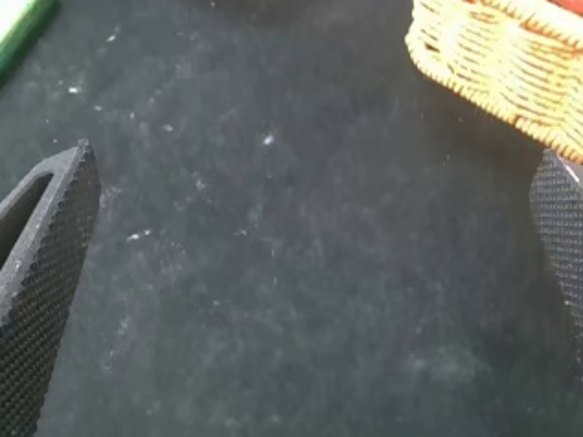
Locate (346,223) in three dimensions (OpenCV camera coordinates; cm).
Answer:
(2.3, 0.2, 25.2)

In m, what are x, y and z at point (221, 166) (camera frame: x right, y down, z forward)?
(-0.033, -0.024, 0.277)

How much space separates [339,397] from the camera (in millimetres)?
223

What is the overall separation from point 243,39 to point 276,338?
0.158 metres

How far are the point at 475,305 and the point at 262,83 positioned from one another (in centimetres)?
14.5

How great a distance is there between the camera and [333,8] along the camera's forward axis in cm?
30.5

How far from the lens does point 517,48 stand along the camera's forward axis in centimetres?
21.9

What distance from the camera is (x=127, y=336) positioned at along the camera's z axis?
0.818 feet

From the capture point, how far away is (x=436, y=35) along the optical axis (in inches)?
10.31

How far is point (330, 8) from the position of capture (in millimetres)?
305

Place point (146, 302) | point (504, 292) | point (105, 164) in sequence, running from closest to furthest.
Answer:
point (504, 292), point (146, 302), point (105, 164)

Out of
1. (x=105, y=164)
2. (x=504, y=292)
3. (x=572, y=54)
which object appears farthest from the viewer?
(x=105, y=164)

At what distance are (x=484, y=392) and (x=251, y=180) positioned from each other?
0.129 meters

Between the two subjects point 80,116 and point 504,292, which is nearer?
point 504,292

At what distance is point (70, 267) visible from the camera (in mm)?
110

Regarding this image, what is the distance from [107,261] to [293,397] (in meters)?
0.104

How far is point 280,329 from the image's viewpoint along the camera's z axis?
23.9cm

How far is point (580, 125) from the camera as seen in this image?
226 mm

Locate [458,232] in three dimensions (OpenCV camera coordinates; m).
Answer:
(0.067, 0.005, 0.241)

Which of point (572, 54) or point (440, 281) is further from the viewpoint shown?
point (440, 281)

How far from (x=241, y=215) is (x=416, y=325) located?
0.289 feet

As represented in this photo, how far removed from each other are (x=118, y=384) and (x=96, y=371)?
0.012 m
